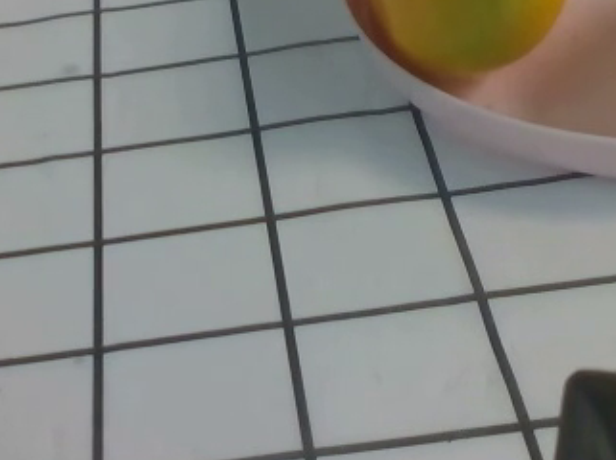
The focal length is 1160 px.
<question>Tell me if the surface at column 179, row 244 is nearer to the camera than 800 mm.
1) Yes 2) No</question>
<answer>1</answer>
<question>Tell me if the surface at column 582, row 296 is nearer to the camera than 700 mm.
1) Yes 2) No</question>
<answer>1</answer>
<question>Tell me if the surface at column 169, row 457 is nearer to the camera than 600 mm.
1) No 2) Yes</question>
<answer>2</answer>
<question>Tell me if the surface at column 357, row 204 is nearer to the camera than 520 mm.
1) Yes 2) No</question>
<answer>1</answer>
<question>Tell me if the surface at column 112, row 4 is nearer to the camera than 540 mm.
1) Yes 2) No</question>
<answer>1</answer>
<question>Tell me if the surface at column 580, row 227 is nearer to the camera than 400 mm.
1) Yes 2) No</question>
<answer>1</answer>
